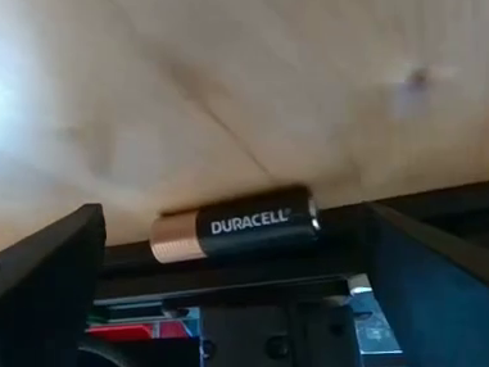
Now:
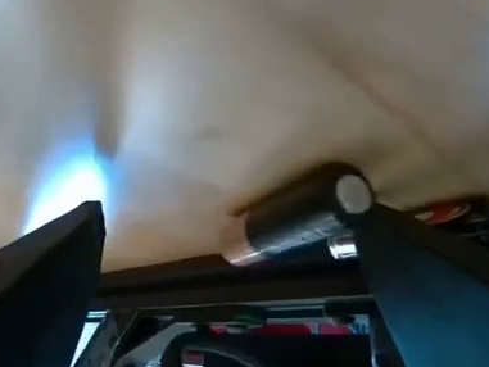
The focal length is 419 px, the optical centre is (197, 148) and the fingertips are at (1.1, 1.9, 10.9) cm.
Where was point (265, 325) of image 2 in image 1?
[105, 325]
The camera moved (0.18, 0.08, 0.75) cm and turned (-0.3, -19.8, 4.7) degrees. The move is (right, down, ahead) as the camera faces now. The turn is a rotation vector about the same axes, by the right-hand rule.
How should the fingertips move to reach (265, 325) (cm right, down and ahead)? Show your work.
Match in image 1: (105, 325)
Lens distortion: small
Corrected for the turn = (105, 325) rotated by (0.3, 19.8, -4.7) degrees = (266, 322)
Shift in y = 322 - 325 = -3 px, too small to triangulate
Estimated depth ~ 16.3 cm
Right of the camera = (x - centre x) * depth / focal length = (265 - 197) * 16.3 / 419 = 2.6 cm
Down from the camera = (y - centre y) * depth / focal length = (325 - 148) * 16.3 / 419 = 6.9 cm
From the fingertips = (right, down, depth) - fingertips = (2.6, 6.9, 16.3) - (1.1, 1.9, 10.9) = (1.5, 5.0, 5.4) cm
Between the fingers? no
